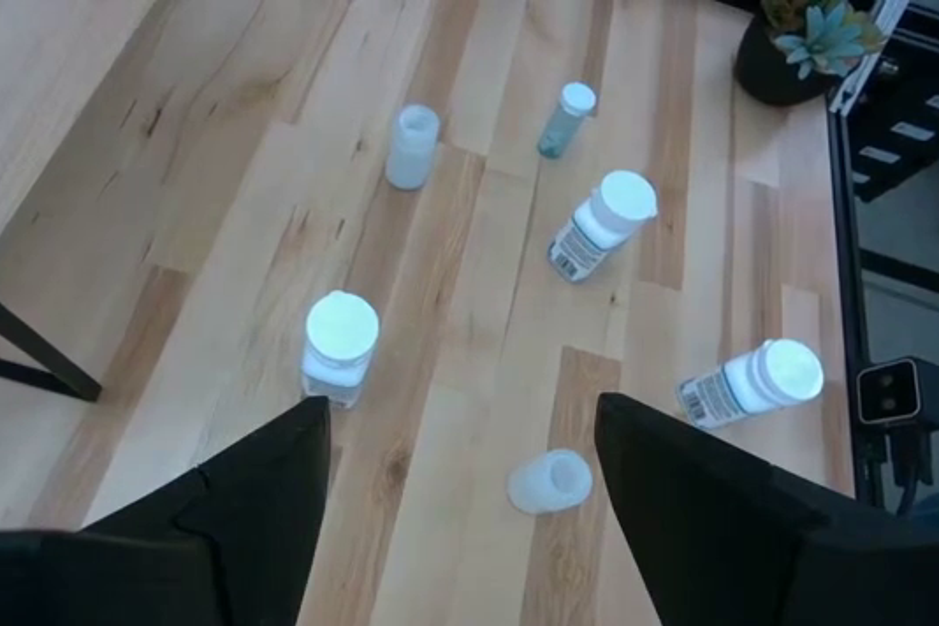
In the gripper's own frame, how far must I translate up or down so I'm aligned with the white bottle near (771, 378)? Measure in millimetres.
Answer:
down: 91mm
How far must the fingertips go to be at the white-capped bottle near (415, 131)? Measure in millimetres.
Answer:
about 324mm
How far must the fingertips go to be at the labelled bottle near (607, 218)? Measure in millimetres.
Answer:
about 302mm
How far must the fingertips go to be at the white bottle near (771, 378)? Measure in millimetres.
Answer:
about 307mm
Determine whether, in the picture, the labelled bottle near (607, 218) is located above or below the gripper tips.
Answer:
above
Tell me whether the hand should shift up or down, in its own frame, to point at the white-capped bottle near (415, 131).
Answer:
up
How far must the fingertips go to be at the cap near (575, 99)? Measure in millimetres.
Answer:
about 389mm
